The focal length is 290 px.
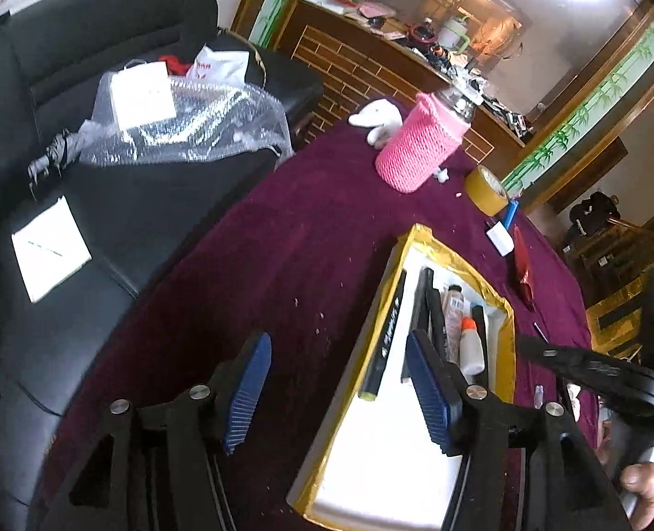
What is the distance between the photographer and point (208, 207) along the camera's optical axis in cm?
62.1

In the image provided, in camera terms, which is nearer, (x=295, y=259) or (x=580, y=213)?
(x=295, y=259)

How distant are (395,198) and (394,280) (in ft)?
0.600

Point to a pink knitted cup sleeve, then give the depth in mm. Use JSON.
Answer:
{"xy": [420, 144], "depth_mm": 323}

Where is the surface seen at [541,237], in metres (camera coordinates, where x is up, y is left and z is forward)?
(0.080, -0.607, 0.646)

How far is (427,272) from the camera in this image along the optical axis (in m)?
0.305

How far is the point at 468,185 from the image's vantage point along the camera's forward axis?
0.512 meters

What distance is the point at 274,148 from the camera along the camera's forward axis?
0.807 metres

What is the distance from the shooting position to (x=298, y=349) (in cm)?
21.7

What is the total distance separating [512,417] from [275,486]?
0.170 m

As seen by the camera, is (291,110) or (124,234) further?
(291,110)

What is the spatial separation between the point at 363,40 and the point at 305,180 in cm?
95.1

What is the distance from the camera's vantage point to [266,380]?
0.638ft

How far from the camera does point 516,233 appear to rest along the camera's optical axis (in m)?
0.459

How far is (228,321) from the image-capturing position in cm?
20.3

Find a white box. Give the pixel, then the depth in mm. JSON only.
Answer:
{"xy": [499, 238], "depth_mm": 444}

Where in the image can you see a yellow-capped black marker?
[387, 329]

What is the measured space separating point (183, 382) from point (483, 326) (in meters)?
0.315

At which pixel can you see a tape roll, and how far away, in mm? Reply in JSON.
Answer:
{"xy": [485, 185], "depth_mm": 482}

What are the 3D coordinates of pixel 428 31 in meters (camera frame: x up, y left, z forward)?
(0.940, -0.400, 0.811)

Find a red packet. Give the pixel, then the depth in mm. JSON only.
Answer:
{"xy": [521, 265], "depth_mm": 417}

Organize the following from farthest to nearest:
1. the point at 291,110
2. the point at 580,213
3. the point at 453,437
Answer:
1. the point at 580,213
2. the point at 291,110
3. the point at 453,437
